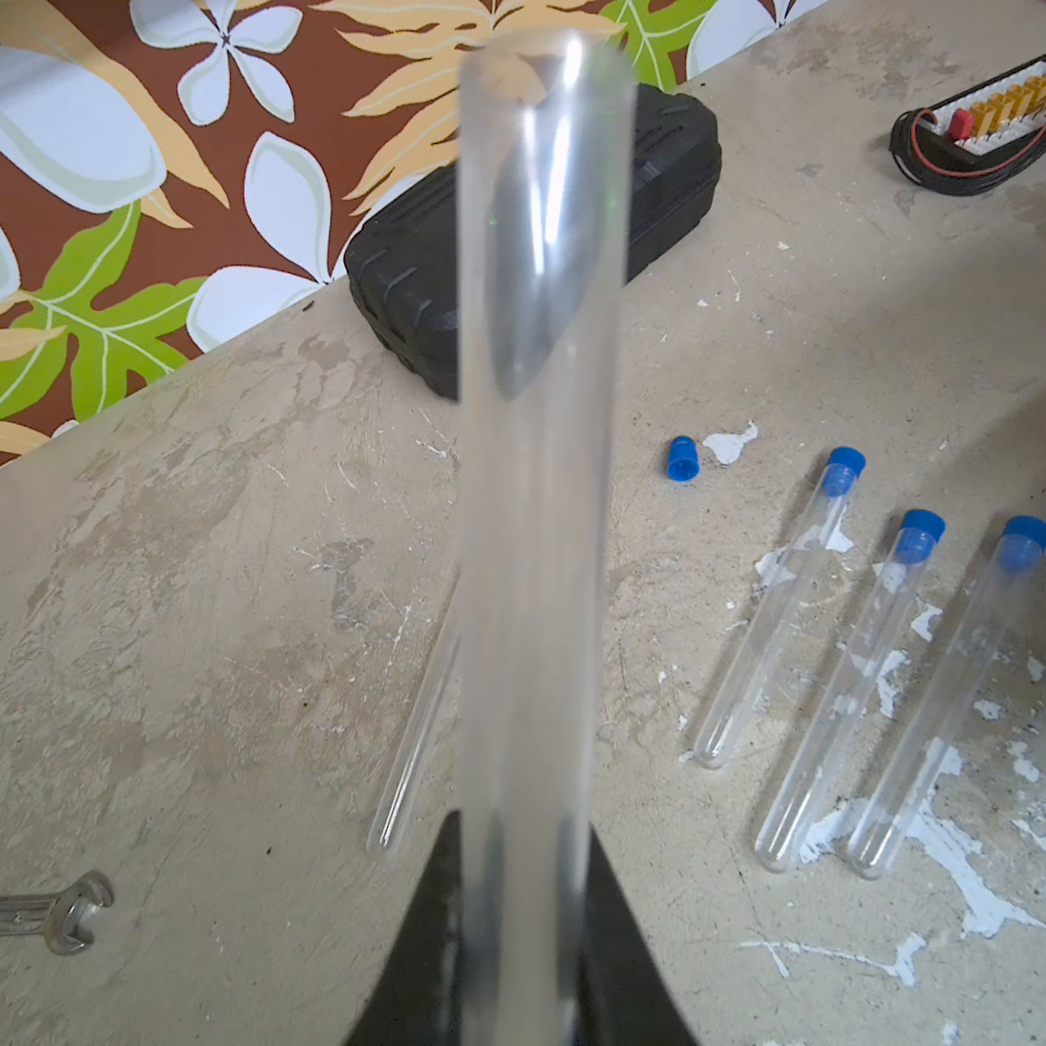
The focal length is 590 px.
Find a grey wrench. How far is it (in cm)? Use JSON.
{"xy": [44, 913], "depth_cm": 26.4}
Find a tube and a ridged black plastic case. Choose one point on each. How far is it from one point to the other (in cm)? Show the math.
Tube: at (997, 597), depth: about 25.0 cm
Ridged black plastic case: at (398, 255), depth: about 36.1 cm
Difference in the image plane: about 33.2 cm
Depth difference = 36.1 - 25.0 = 11.1 cm
Distance = sqrt(difference in the image plane^2 + depth difference^2) = sqrt(33.2^2 + 11.1^2) = 35.0 cm
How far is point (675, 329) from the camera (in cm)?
37.5
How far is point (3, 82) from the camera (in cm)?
33.7
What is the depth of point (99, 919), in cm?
25.9
